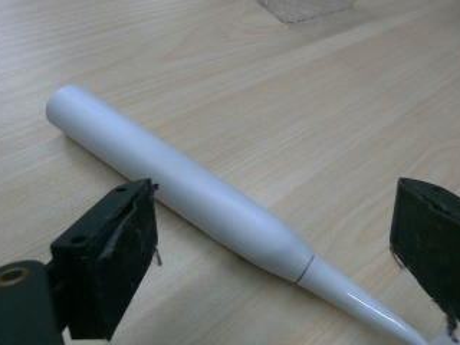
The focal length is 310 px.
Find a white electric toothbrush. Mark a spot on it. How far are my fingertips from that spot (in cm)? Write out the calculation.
Where the fingertips would meet: at (276, 193), depth ~ 11.4 cm
White electric toothbrush: at (222, 212), depth ~ 13.9 cm
Forward = object depth - fingertip depth = 13.9 - 11.4 = 2.5 cm
Right of the fingertips ~ -2.2 cm
Down from the fingertips ~ 1.0 cm
Total distance = sqrt(forward**2 + right**2 + down**2) = sqrt(2.5**2 + (-2.2)**2 + 1.0**2) = 3.5 cm
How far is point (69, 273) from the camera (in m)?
0.063
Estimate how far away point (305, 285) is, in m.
0.135
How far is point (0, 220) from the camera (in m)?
0.137
